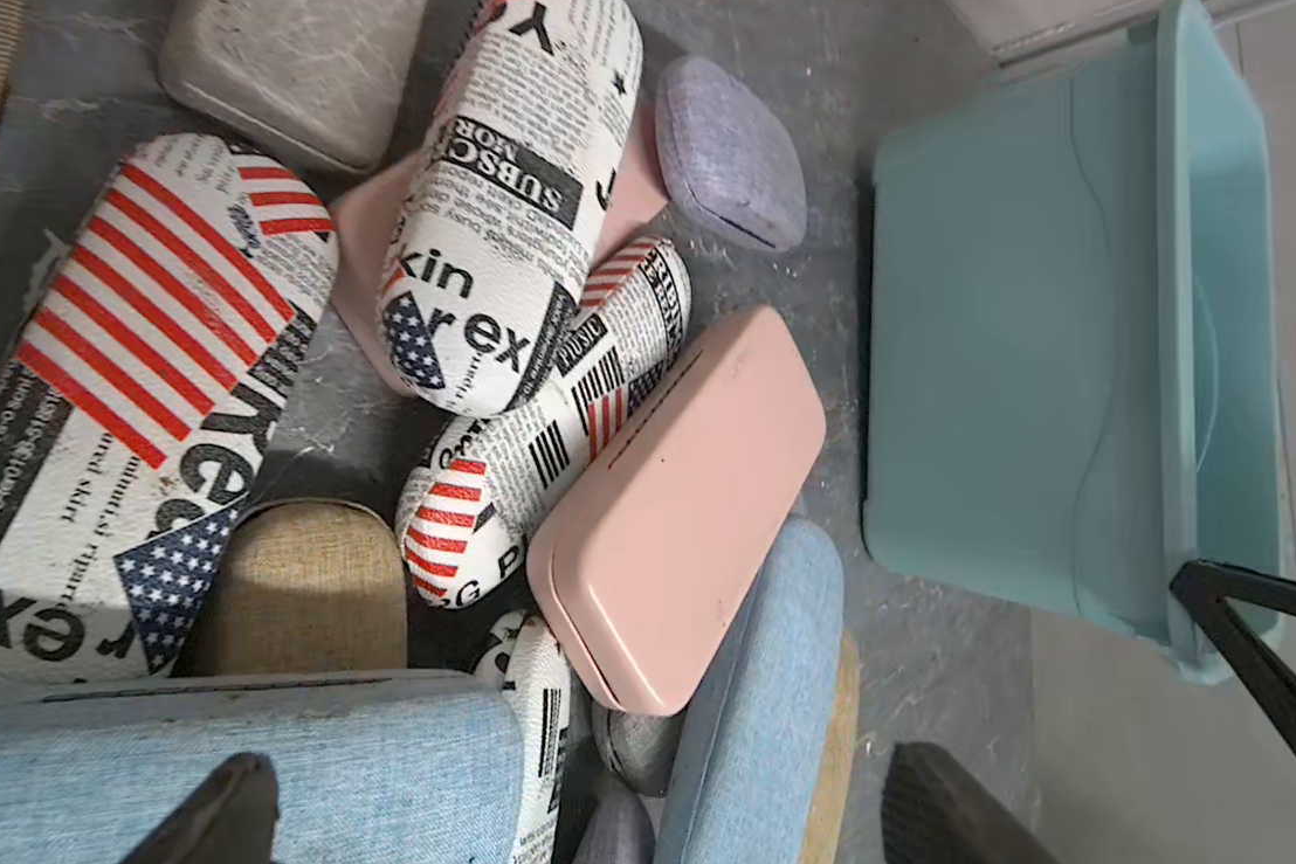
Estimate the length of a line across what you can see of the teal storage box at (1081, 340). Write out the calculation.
Real size ≈ 24.8 cm
Endpoints: (871, 348), (1273, 333)
Apparent size = sqrt((1273 - 871)^2 + (348 - 333)^2) = 402 px
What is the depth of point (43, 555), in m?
0.172
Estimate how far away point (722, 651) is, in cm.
30.5
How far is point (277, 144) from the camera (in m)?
0.239
